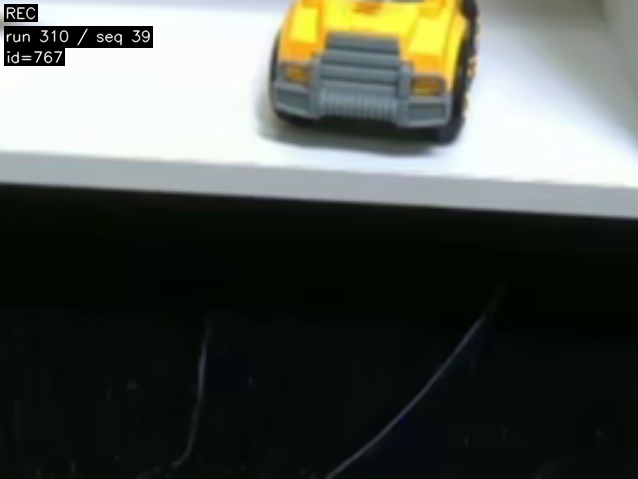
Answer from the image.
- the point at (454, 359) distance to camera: 35.6 cm
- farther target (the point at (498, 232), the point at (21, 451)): the point at (498, 232)
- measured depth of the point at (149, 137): 31.7 cm
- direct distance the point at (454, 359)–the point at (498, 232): 8.7 cm
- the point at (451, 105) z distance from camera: 29.1 cm
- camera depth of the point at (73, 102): 33.8 cm
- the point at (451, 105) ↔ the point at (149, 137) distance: 10.0 cm
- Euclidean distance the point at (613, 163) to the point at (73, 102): 18.7 cm
